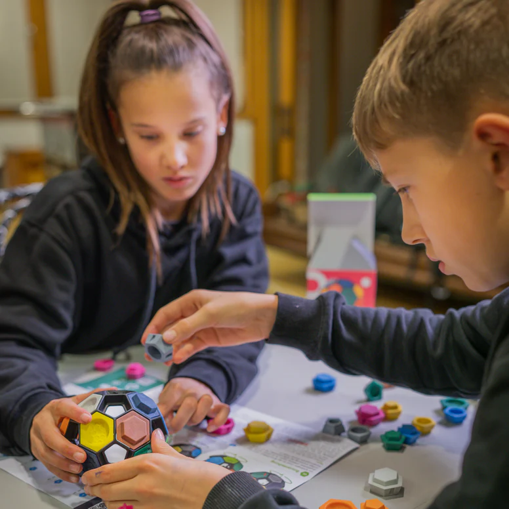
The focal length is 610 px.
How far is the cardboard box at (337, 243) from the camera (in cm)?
106.9
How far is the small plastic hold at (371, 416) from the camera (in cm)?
79.4
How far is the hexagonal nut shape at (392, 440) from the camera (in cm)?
73.6
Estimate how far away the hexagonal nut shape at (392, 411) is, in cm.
81.1
